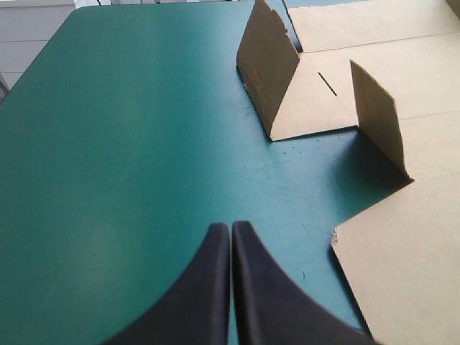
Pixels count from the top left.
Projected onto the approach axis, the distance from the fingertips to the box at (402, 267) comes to 12.9 cm.
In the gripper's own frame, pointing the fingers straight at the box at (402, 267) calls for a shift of 13.7 cm right and 10.9 cm down.
